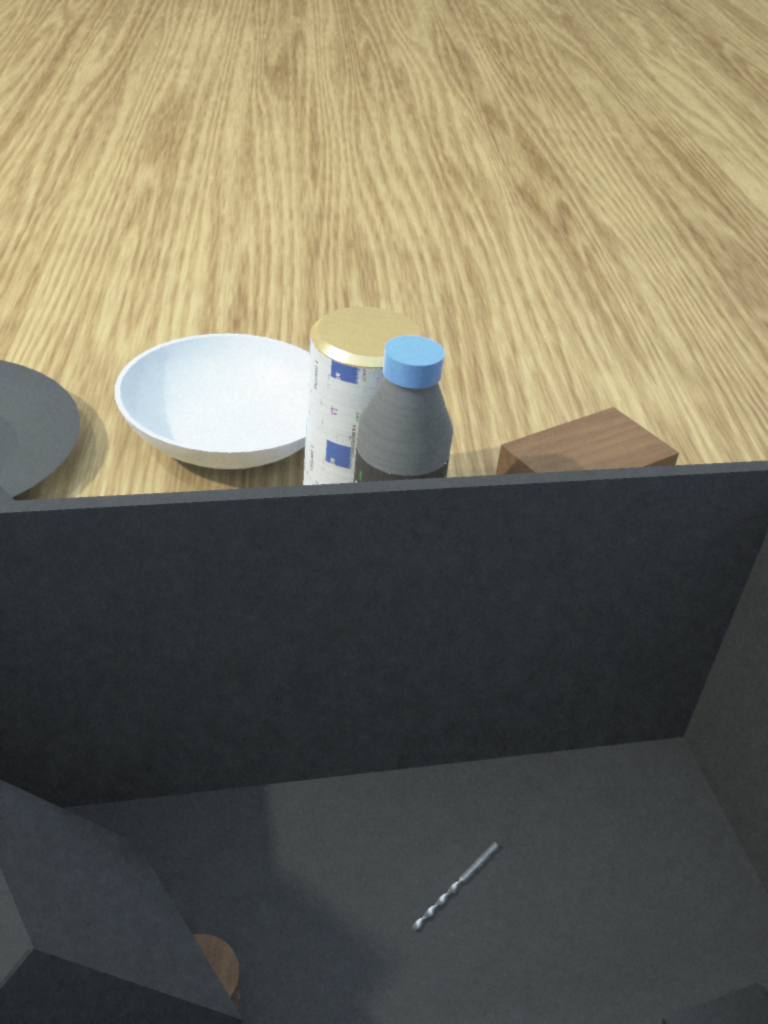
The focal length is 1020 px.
Prompt: How much more distant than the spot at [298, 662] is the bowl at [218, 399]? Round it.
Response: approximately 30 cm

Prompt: How much more distant than the spot at [170, 51] is the spot at [485, 20]? Round it.
Response: approximately 30 cm

Prompt: How much more distant than the spot at [335, 553] is the spot at [527, 123]? Round it.
Response: approximately 90 cm

Prompt: What's the length of the vector from the spot at [170, 51] to the bowl at [218, 399]? Round it.
Response: approximately 90 cm

Prompt: Work out how far the spot at [255, 972] is from the camera's viewpoint. Round it.
Response: approximately 40 cm

Prompt: From where this photo was taken, how far away is the spot at [149, 1007]? Round it.
Response: approximately 29 cm

